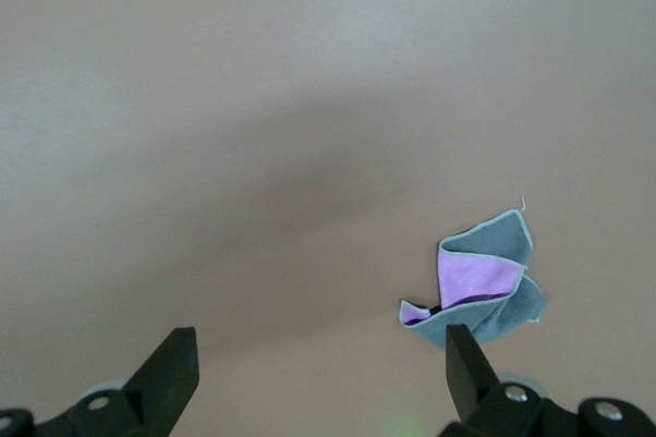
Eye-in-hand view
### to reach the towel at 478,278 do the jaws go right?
yes

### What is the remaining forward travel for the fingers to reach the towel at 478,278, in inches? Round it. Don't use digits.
fifteen inches

